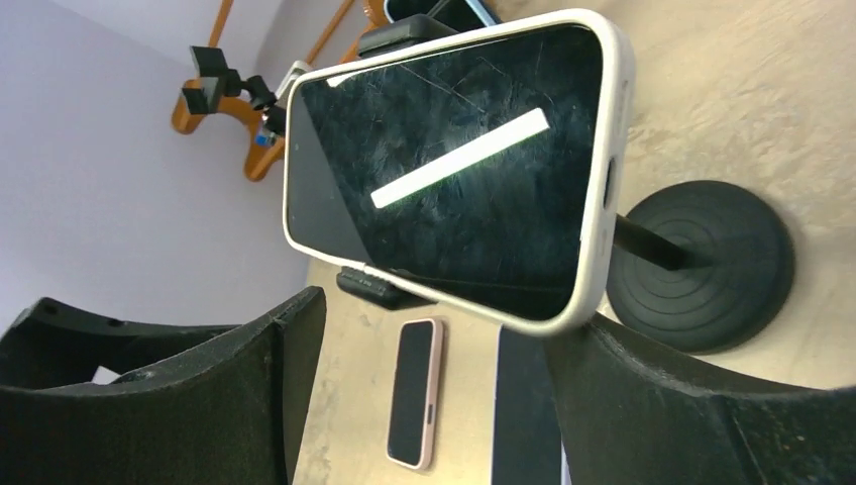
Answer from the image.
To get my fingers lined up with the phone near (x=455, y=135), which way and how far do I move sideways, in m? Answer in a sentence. The left-right offset of the phone near (x=455, y=135) with respect to the end effector is 0.007 meters to the right.
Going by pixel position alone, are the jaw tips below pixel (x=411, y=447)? No.
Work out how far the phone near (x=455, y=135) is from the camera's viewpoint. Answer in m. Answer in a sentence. The phone near (x=455, y=135) has a depth from the camera of 0.125 meters.
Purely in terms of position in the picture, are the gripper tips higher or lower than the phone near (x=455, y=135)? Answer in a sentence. The gripper tips are lower in the picture.
